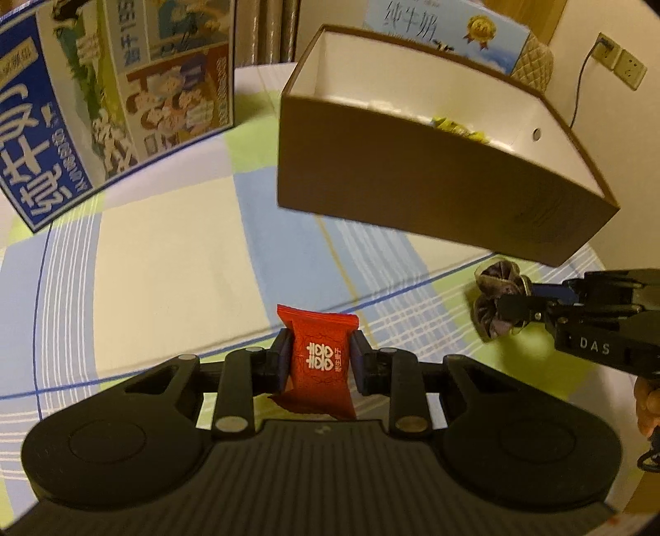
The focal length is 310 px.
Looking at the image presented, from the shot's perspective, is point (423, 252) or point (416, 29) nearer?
point (423, 252)

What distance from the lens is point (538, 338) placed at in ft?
0.80

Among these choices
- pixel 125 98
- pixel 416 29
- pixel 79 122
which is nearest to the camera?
pixel 79 122

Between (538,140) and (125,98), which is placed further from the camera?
(538,140)

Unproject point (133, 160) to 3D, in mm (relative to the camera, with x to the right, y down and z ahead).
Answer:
(-198, -110, 266)

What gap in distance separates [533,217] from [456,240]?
0.08 m

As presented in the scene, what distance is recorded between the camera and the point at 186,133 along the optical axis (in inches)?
11.62

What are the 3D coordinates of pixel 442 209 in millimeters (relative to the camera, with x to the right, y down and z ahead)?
(104, -49, 252)

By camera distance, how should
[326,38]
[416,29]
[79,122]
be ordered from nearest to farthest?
[79,122] < [326,38] < [416,29]

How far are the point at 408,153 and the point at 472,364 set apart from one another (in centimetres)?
16.6

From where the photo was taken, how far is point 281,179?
247mm

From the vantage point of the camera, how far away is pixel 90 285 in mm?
210

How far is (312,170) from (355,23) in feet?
2.45

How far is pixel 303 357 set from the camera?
135mm

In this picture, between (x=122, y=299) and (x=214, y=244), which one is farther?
(x=214, y=244)

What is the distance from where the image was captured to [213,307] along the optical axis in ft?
0.73

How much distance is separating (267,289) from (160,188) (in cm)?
15.8

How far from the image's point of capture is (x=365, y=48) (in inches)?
13.11

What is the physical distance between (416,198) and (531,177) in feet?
0.33

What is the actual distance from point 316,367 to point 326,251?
0.466 ft

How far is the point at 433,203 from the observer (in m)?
0.25

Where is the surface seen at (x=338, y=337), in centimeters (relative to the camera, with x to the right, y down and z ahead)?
(0.7, 3.4, 14.3)

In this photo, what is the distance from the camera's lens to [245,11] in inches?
34.02
